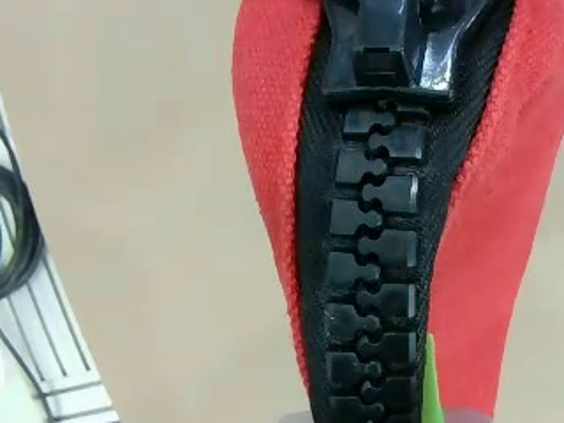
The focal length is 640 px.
In camera coordinates, pixel (289, 381) has a depth of eighteen inches.
In camera coordinates, pixel (355, 129) has a depth of four inches.
In camera coordinates, pixel (325, 22) has a depth of four inches.
In camera coordinates, pixel (173, 415) has a depth of nineteen inches.
In camera coordinates, pixel (365, 104) has a depth of four inches.
In camera coordinates, pixel (323, 367) has a depth of four inches.
From where the picture was taken, pixel (217, 13) is about seventeen inches away.
